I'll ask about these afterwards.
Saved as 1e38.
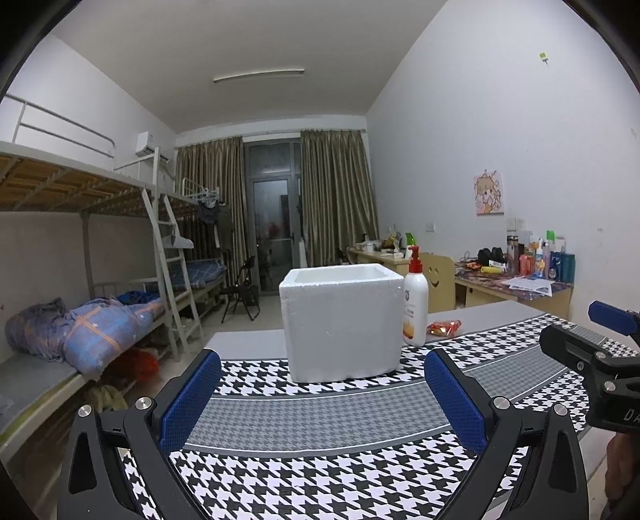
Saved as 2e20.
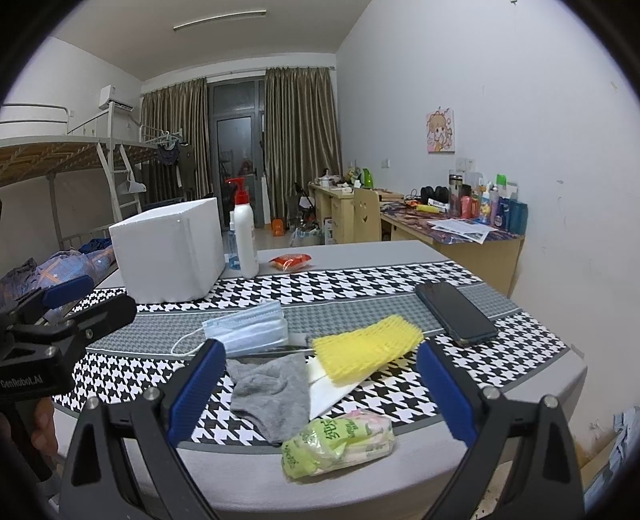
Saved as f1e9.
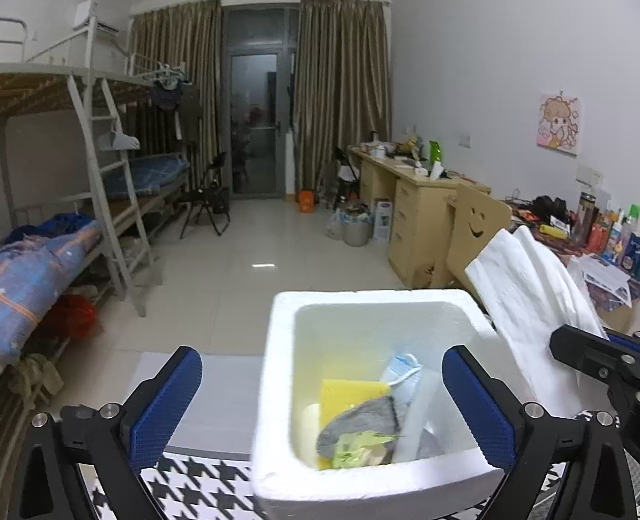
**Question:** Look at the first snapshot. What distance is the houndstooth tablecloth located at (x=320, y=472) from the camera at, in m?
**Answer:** Maybe 0.190 meters.

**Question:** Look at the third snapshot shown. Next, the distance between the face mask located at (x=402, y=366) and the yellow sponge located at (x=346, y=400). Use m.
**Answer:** Just about 0.061 meters.

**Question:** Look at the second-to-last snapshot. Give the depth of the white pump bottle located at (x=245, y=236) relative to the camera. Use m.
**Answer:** I'd say 0.444 meters.

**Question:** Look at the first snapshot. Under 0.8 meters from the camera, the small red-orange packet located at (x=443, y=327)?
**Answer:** yes

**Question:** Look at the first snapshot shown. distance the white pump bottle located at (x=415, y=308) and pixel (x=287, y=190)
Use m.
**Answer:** 3.834 meters or so.

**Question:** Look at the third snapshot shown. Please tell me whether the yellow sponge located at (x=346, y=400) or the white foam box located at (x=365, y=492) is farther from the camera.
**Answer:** Looks like the yellow sponge.

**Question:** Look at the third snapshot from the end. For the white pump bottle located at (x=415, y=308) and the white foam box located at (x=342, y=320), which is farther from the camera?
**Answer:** The white pump bottle lies farther out.

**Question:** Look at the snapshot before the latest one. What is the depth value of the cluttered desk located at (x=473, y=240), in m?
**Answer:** About 0.709 meters.

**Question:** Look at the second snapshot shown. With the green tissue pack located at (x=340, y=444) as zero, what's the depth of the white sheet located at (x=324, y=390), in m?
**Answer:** Around 0.075 meters, I think.

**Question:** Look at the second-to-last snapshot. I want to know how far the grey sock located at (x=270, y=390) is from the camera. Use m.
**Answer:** Roughly 0.205 meters from the viewpoint.

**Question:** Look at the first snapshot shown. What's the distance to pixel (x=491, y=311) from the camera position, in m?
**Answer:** The depth is 0.590 meters.

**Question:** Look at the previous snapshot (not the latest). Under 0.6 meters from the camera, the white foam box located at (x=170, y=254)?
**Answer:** yes

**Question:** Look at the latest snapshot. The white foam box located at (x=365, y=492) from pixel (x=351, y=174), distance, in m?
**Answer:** They're about 3.018 meters apart.

